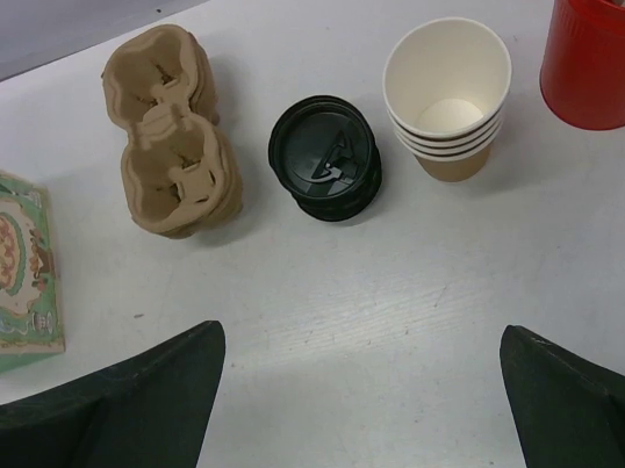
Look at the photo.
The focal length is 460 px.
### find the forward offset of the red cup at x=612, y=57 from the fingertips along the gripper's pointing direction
The gripper's remaining advance to be level with the red cup at x=612, y=57 is 23.3 cm.

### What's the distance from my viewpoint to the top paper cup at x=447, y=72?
The z-distance from the camera to the top paper cup at x=447, y=72 is 35.7 cm.

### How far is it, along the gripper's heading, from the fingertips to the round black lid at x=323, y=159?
Counting only the direction the gripper points, the round black lid at x=323, y=159 is ahead of the jaw tips by 25.6 cm.

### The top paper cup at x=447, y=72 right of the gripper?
Yes.

